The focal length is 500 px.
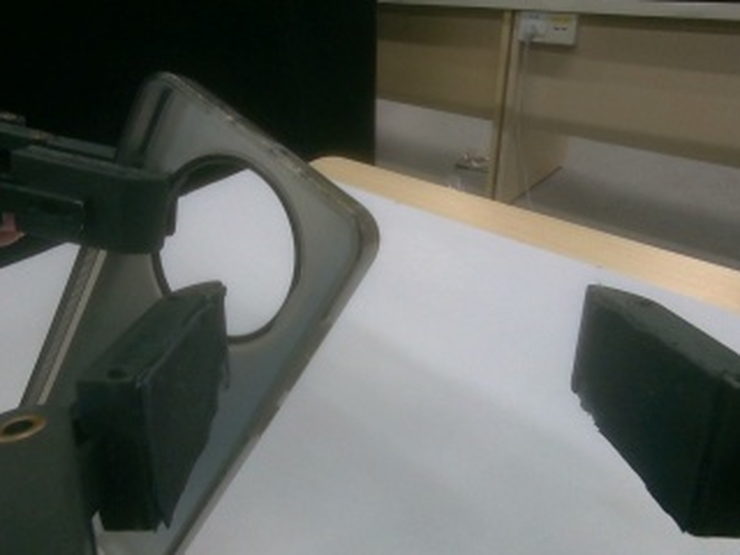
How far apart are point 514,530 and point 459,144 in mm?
2400

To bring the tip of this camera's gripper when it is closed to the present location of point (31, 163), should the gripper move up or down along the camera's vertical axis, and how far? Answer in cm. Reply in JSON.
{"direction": "up", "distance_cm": 3.7}

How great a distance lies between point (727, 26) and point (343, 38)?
948 mm

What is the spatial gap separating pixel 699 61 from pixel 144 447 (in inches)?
64.31

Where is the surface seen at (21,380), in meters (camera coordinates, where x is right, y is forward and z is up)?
(-0.220, 0.309, -0.065)

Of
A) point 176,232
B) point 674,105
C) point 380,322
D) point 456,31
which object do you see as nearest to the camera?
point 380,322

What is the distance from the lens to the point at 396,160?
2.342 metres

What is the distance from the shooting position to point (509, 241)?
0.435m

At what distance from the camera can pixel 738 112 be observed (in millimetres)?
1317

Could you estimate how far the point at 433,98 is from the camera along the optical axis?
1850 mm

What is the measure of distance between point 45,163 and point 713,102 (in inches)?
63.87

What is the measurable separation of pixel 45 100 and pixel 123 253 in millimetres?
961

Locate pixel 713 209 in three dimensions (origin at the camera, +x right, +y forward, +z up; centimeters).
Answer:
(125.2, 185.7, 24.9)

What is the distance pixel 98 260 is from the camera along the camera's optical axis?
15.5 cm

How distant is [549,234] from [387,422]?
286mm

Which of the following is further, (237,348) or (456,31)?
(456,31)

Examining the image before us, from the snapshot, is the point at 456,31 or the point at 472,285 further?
the point at 456,31

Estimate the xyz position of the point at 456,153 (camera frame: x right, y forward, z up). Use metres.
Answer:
(0.403, 2.355, 0.577)

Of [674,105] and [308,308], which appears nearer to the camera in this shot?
[308,308]

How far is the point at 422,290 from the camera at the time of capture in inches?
15.01

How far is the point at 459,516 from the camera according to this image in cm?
23.0

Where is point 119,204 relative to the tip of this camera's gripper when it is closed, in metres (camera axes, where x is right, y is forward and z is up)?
(-0.074, 0.022, 0.026)

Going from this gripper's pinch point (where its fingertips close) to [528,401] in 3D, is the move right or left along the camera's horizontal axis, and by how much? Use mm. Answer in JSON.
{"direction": "right", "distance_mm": 83}

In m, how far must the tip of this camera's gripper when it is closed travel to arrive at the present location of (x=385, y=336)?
0.227

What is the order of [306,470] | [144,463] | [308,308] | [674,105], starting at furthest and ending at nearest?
1. [674,105]
2. [306,470]
3. [308,308]
4. [144,463]

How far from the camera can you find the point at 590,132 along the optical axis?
157.1cm

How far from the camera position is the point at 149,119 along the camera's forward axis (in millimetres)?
141
